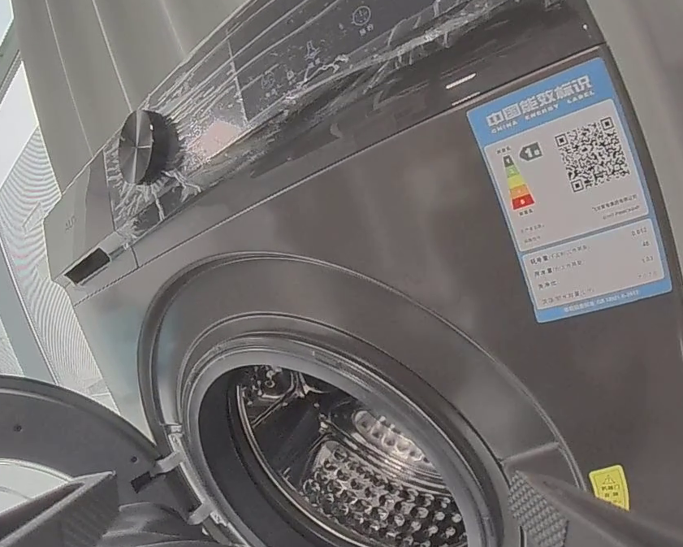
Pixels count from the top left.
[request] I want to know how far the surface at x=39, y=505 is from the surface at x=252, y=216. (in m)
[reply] About 0.223 m.
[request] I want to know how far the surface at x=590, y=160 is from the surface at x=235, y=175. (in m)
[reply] About 0.203 m.
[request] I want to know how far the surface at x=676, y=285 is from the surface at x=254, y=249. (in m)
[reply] About 0.245 m.
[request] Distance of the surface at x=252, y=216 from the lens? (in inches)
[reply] About 10.7 in.
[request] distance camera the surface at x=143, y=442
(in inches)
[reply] About 16.7 in.
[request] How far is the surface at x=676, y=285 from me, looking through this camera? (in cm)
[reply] About 16.5 cm.
